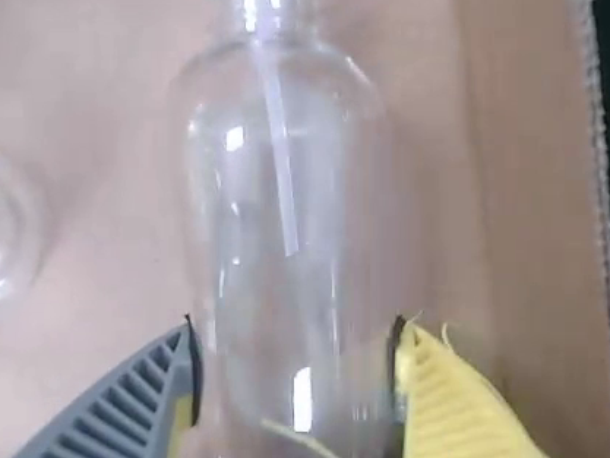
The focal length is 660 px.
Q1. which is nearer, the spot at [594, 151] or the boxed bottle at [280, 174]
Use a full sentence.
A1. Looking at the spot at [594, 151] and the boxed bottle at [280, 174], what sits nearer the lens is the spot at [594, 151].

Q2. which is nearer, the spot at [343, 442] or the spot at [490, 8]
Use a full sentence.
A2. Looking at the spot at [343, 442] and the spot at [490, 8], what sits nearer the lens is the spot at [490, 8].

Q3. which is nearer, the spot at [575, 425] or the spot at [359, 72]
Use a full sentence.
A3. Looking at the spot at [575, 425] and the spot at [359, 72], what sits nearer the lens is the spot at [575, 425].

